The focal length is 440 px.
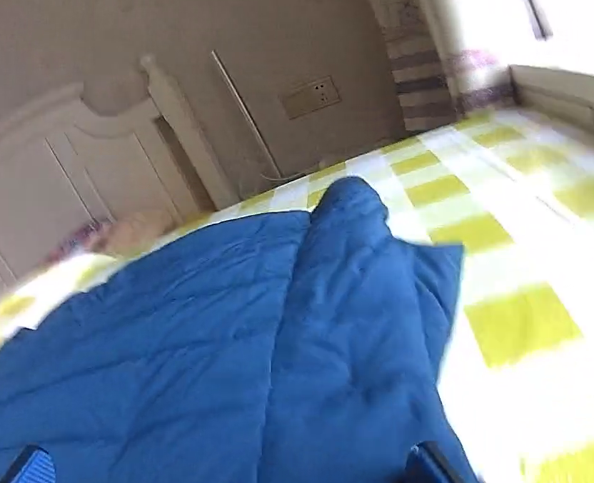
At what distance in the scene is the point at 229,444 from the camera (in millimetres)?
152

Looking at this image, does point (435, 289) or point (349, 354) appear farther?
point (435, 289)

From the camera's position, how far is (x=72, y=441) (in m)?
0.181

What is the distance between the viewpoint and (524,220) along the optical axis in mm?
315

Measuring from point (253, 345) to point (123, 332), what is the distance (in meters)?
0.109

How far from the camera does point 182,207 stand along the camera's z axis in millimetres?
1409

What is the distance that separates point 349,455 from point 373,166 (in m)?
0.488

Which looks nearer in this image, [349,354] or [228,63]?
[349,354]

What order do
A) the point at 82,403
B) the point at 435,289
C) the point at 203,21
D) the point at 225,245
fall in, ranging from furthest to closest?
the point at 203,21 > the point at 225,245 > the point at 435,289 > the point at 82,403

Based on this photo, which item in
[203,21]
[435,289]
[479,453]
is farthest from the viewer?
[203,21]

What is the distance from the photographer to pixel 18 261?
5.027 feet

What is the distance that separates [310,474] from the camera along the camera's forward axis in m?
0.129

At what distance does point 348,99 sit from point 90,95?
0.824m

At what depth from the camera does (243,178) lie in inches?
54.89

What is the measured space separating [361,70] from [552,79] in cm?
84.2

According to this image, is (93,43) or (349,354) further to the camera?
(93,43)

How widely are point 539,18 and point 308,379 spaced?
3.170 feet

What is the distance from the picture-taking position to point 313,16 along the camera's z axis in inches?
46.71

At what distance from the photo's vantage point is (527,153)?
0.429 meters

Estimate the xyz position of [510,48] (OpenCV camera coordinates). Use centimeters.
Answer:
(33.9, -31.4, 58.9)

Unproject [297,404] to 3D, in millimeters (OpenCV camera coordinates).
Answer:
(1, 62, 161)

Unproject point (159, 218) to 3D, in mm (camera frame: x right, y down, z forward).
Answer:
(-428, -79, 1345)

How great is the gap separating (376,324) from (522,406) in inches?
3.26
